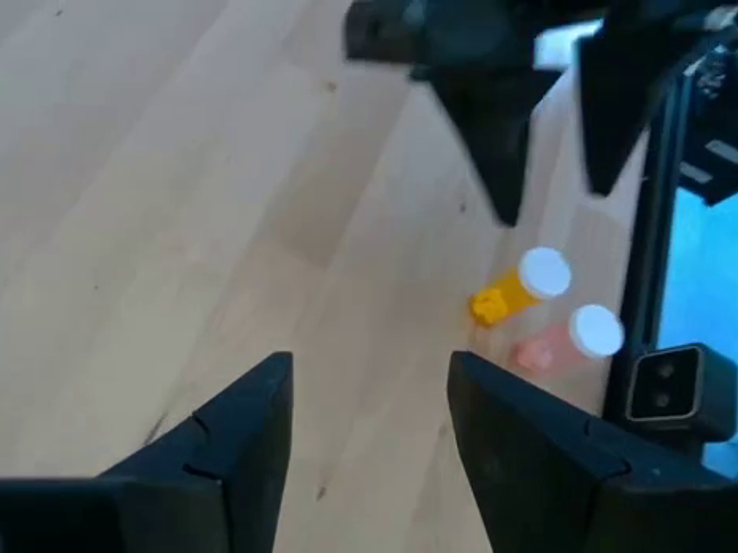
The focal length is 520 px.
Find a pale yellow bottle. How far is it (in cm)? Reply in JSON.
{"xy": [534, 283], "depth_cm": 26.5}
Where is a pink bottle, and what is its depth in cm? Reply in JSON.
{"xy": [584, 339], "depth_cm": 26.0}
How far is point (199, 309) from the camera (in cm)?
27.6
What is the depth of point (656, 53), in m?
0.22
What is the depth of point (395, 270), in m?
0.32
